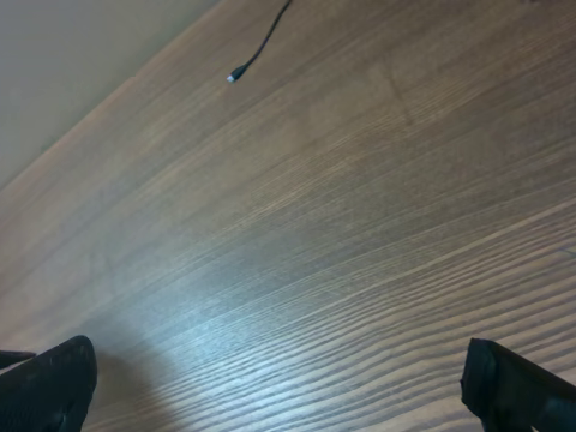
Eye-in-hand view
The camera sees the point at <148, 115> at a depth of 0.60 metres.
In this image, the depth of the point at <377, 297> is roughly 0.34 metres.
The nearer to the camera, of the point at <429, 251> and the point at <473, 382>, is the point at <473, 382>.
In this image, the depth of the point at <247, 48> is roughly 0.53 metres.
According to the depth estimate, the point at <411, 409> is 0.31 metres from the camera.
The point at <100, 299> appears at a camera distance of 0.53 metres.
